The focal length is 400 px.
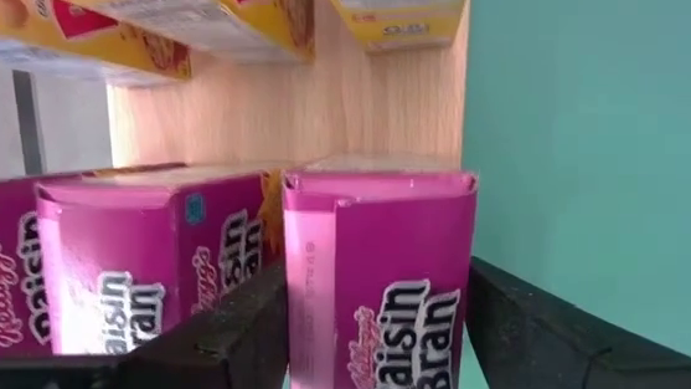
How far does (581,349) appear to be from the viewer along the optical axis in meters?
0.060

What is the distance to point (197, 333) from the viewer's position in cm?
6.4

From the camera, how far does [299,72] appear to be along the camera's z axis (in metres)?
0.205

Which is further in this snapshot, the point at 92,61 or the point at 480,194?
the point at 480,194

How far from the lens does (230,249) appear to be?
4.82 inches

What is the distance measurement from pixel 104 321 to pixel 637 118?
0.255 meters

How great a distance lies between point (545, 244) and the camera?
9.11 inches

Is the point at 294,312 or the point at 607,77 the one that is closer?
the point at 294,312

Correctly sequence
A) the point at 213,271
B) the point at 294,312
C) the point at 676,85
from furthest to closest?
1. the point at 676,85
2. the point at 213,271
3. the point at 294,312

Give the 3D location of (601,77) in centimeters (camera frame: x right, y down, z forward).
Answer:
(13.7, -6.2, 21.5)

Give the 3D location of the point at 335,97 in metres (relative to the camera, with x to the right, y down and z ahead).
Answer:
(-0.005, -0.048, 0.203)

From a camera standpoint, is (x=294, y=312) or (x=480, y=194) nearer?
(x=294, y=312)

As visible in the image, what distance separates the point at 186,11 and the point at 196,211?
6.2 centimetres

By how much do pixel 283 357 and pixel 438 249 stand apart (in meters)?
0.042

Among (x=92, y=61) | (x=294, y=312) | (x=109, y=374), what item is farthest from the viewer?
(x=92, y=61)

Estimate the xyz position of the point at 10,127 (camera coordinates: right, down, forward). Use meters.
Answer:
(-1.137, -0.227, 1.347)

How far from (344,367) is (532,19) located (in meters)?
0.214

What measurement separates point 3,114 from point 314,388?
5.696 ft

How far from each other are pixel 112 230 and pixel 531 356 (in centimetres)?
9.6

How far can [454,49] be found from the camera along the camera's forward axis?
0.617ft

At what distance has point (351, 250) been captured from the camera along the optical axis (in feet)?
0.263

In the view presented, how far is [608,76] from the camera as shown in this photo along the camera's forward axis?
21.4 cm

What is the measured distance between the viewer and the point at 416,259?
80 millimetres
